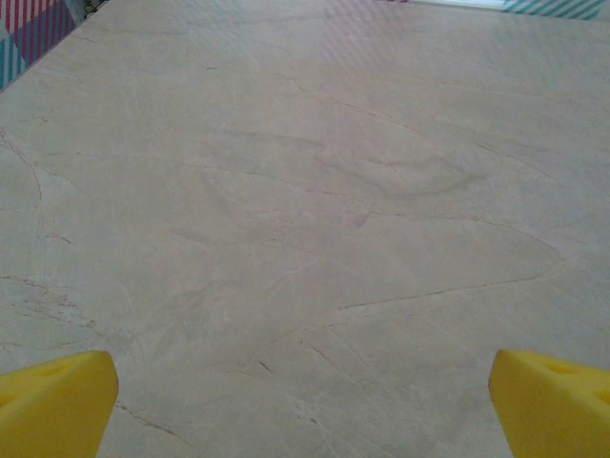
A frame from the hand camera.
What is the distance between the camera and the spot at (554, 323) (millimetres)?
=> 164 mm
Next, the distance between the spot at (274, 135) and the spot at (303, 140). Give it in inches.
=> 0.7 in
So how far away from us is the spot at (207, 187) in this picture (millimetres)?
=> 208 mm
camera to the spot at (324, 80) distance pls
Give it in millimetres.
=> 277 mm
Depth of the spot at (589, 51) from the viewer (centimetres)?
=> 31.7 cm
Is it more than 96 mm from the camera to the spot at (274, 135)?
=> Yes
